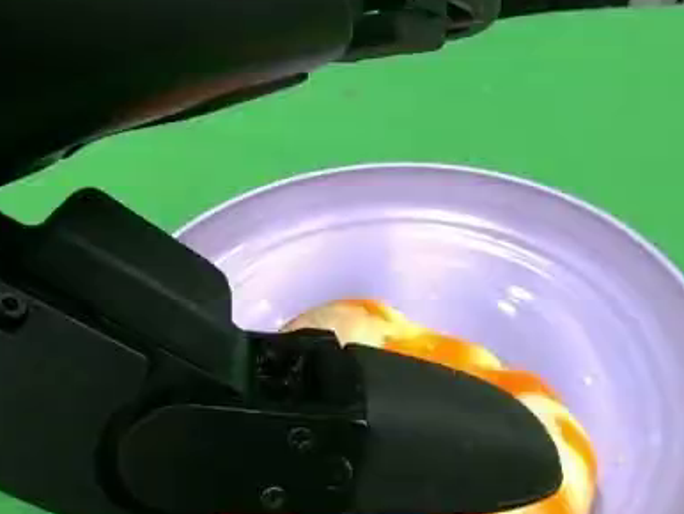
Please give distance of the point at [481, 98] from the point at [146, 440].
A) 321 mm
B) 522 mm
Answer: A) 321 mm
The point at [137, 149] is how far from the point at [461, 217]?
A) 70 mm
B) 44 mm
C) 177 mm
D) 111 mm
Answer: C) 177 mm
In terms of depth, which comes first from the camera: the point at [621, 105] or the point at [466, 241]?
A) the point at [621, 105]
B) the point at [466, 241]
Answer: B) the point at [466, 241]
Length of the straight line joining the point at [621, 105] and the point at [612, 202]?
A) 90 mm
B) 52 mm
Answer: A) 90 mm
